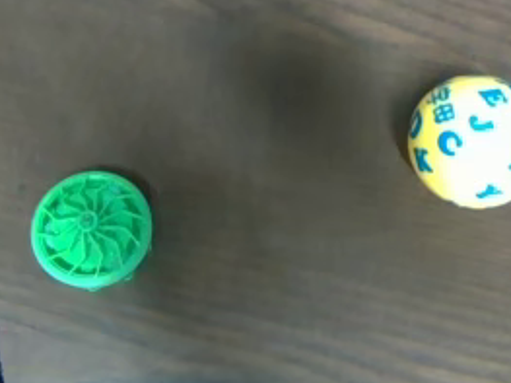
For a two-finger grasp, how wide is the green round toy?
=> It measures about 5.1 cm.
distance from camera to the green round toy?
=> Its depth is about 27.6 cm.
How far from the camera would you say the yellow ball is?
=> It's roughly 28.4 cm from the lens.
